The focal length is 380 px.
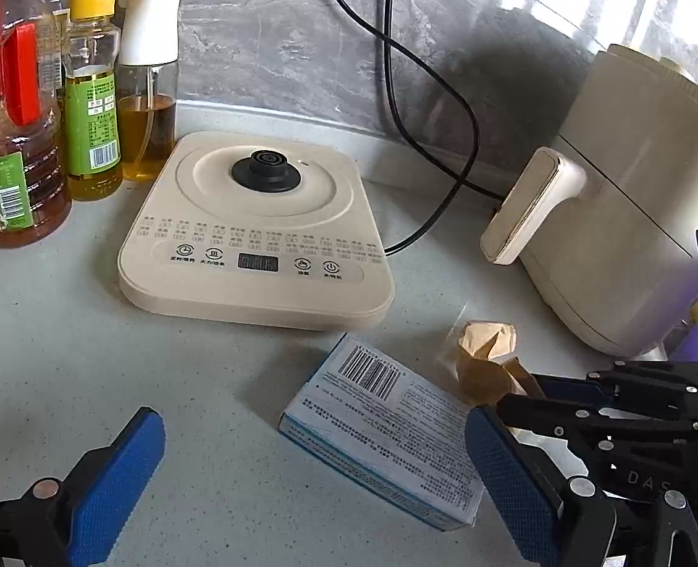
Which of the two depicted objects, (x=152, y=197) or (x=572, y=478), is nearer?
(x=572, y=478)

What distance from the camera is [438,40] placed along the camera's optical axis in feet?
1.036

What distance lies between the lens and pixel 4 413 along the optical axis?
0.410 feet

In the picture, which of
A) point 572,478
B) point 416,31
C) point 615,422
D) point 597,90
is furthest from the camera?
point 416,31

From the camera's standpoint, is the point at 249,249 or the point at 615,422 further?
the point at 249,249

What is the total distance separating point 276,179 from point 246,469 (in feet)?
0.698

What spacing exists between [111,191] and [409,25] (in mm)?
314

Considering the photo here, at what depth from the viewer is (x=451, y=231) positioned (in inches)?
14.76

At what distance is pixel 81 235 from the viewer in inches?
9.03

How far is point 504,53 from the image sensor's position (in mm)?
325

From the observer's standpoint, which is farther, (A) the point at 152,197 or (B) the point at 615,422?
(A) the point at 152,197

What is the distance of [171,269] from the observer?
0.646 feet

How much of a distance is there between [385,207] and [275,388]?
0.232 metres

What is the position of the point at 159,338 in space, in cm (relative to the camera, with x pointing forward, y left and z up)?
(19.3, 10.6, -3.0)

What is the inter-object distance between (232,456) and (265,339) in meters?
0.074

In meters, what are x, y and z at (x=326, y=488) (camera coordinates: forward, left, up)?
(0.162, 0.009, -0.098)

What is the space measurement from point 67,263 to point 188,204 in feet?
0.318

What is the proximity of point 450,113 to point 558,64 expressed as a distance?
153mm

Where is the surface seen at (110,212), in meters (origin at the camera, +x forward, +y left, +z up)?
(0.256, 0.188, 0.060)

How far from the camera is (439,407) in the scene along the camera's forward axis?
19.0cm

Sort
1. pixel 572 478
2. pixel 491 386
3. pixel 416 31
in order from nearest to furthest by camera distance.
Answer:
pixel 572 478 → pixel 491 386 → pixel 416 31

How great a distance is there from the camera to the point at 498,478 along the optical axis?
8.5 centimetres

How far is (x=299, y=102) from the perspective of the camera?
350mm
